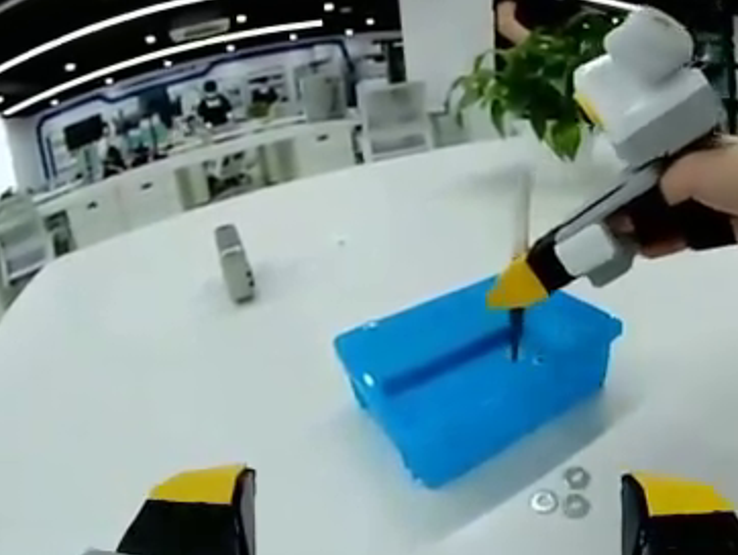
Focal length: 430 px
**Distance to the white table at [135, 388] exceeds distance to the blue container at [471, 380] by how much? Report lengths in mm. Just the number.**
65

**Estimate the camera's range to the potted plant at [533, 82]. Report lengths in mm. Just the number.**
648

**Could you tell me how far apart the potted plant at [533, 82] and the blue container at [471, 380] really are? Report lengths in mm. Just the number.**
573

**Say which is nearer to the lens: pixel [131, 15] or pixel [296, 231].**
pixel [296, 231]

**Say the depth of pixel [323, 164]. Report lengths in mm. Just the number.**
2706

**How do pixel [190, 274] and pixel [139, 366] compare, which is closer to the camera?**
pixel [139, 366]

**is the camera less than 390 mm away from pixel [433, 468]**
Yes.

